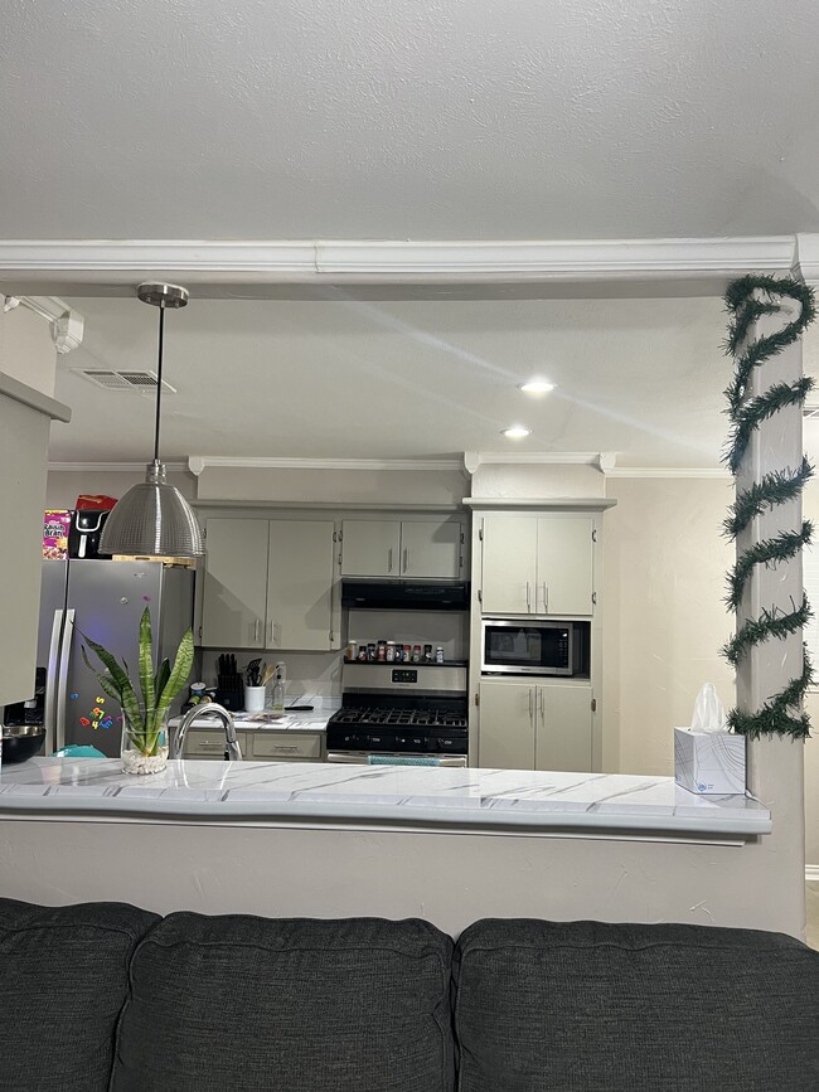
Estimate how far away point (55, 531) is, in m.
4.79
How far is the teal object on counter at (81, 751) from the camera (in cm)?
321.9
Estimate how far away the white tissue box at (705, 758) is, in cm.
194.7
